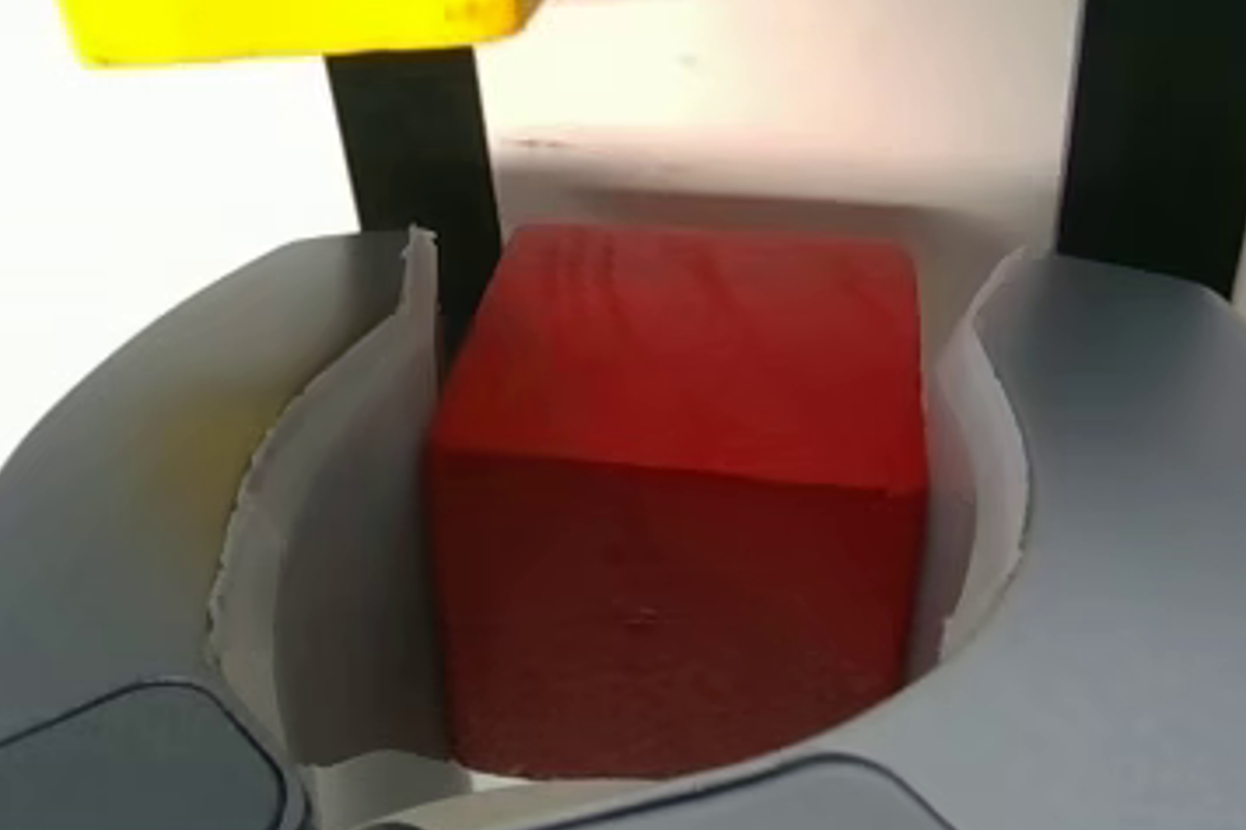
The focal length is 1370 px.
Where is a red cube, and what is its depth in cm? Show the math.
Location: (680, 425)
Edges: (428, 500), (925, 500)
Apparent span = 925 - 428 = 497 px
Actual span ≈ 4.0 cm
Distance = focal length · actual span / apparent span = 1370 · 4.0 / 497 = 11.0 cm
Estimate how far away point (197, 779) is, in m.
0.070
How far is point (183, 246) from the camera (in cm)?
18.0
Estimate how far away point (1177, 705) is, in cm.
6.5
